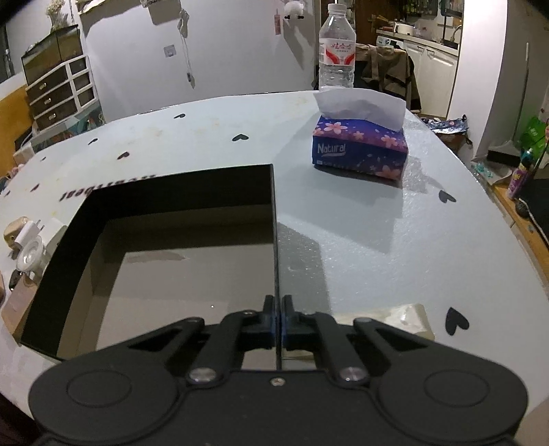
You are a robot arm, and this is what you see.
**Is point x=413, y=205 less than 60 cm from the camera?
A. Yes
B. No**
A

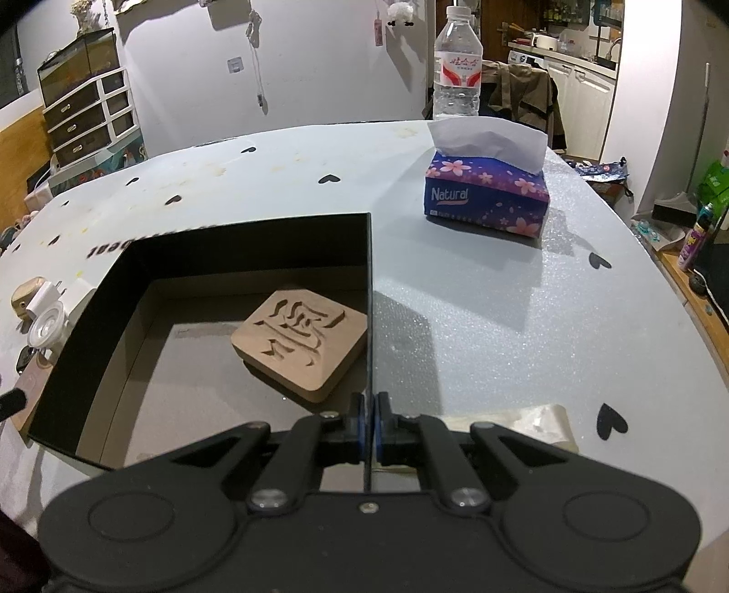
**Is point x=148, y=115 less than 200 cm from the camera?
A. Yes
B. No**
A

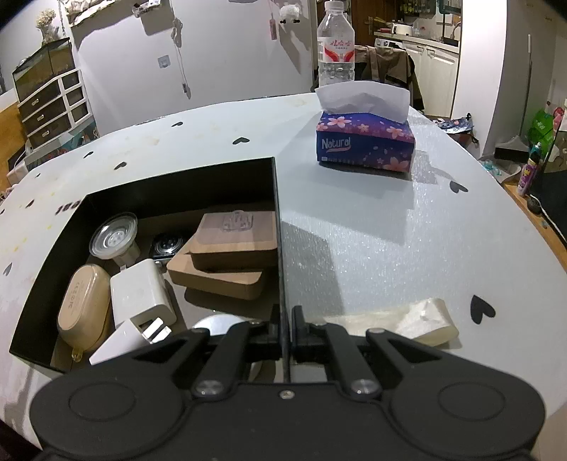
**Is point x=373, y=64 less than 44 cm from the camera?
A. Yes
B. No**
B

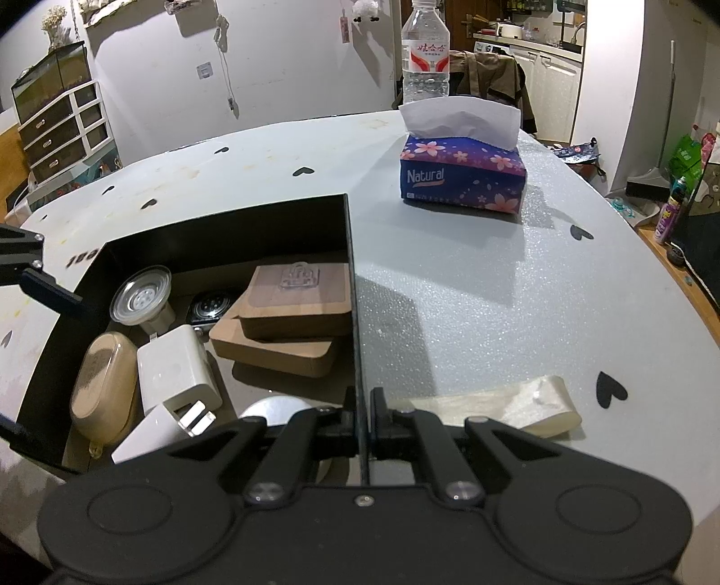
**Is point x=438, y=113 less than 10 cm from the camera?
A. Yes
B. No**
B

